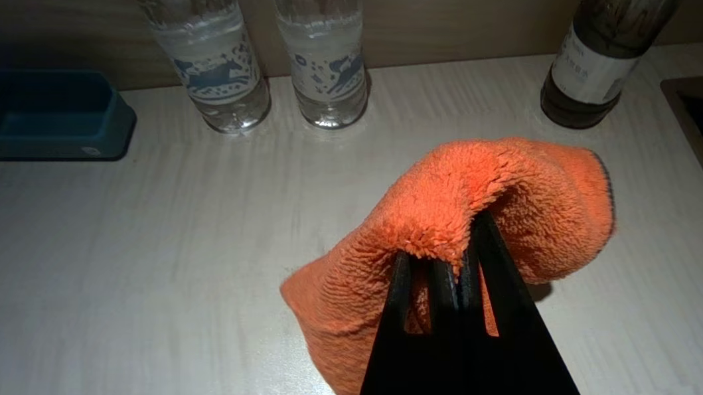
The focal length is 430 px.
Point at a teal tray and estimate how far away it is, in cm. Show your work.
Pixel: (49, 113)
Edge pixels: (60, 69), (60, 160)
Size in pixels = 160 - 69 = 91 px
Real size ≈ 7.5 cm
Distance = focal length · real size / size in pixels = 430 · 7.5 / 91 = 35.4 cm
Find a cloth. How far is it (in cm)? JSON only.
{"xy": [514, 196], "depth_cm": 13.5}
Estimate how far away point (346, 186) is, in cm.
37.3
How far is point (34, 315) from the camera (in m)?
0.316
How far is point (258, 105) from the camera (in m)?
0.383
